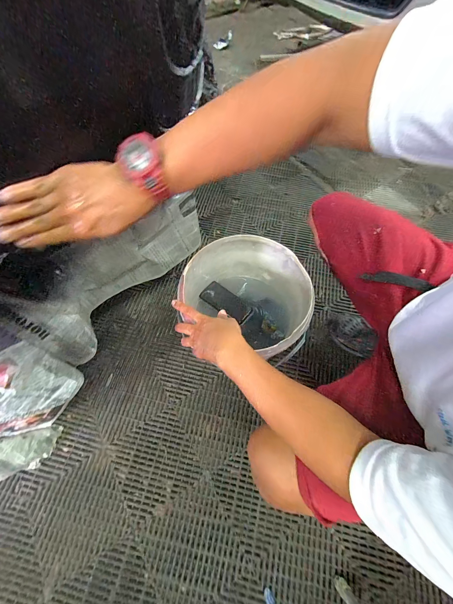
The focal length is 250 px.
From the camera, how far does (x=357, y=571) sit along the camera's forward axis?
55.9 centimetres

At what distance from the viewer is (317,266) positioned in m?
0.950

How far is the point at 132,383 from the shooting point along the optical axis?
749mm

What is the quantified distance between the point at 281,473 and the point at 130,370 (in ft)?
1.841

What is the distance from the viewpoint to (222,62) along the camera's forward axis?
157.5 cm

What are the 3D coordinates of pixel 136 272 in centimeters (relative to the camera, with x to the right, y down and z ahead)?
(-25.5, -8.2, 70.0)

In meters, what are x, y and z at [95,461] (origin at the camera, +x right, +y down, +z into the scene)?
(-0.342, 0.418, 0.650)

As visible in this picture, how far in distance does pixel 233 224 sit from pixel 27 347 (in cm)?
83.5

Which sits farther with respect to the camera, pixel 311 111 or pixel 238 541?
pixel 238 541

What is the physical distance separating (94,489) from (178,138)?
31.14 inches

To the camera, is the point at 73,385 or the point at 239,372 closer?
the point at 239,372

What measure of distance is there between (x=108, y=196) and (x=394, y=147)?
0.999 ft

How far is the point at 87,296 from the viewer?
0.658 meters

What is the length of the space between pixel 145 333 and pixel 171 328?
0.087 metres

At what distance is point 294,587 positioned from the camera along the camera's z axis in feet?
1.800

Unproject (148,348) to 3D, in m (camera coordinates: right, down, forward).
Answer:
(-0.249, 0.149, 0.796)

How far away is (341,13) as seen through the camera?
0.992 metres

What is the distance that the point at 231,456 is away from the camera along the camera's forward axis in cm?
66.2

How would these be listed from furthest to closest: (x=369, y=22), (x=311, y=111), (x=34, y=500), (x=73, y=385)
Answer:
(x=369, y=22), (x=34, y=500), (x=73, y=385), (x=311, y=111)

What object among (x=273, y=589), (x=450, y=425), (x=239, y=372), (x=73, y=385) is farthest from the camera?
(x=273, y=589)

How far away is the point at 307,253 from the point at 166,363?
66.7cm

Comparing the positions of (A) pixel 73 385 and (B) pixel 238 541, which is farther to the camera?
(B) pixel 238 541

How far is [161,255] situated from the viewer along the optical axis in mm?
701
